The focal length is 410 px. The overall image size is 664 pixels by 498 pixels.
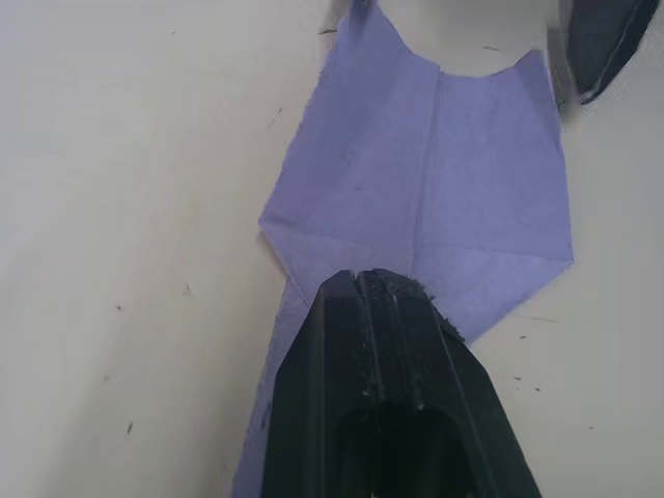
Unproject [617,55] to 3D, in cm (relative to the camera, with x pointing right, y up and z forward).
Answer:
(8.4, 5.7, 11.9)

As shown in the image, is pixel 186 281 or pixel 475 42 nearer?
pixel 186 281

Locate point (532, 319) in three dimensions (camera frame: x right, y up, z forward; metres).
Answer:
(0.050, -0.018, 0.101)

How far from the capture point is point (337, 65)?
139 millimetres

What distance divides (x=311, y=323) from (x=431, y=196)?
58 mm

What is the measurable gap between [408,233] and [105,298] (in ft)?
0.287

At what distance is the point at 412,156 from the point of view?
0.393 feet

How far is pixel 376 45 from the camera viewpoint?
0.142 m

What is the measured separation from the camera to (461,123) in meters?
0.127

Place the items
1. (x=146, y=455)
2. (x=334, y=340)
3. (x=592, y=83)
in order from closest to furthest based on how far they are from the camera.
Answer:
(x=334, y=340), (x=146, y=455), (x=592, y=83)

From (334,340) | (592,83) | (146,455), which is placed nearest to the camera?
(334,340)

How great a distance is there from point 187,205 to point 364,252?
6.1cm

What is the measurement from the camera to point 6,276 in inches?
4.80

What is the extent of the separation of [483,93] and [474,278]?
6.9 centimetres

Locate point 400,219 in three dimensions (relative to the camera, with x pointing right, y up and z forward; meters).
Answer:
(0.018, 0.008, 0.110)

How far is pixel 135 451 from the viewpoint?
9.5 cm

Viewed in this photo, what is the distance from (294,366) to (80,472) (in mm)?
69

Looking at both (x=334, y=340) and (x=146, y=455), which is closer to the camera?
(x=334, y=340)

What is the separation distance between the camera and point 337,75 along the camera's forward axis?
137 millimetres

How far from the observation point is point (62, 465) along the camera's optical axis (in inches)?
3.74

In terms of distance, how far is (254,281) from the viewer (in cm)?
11.1

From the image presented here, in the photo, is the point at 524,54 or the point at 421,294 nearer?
the point at 421,294
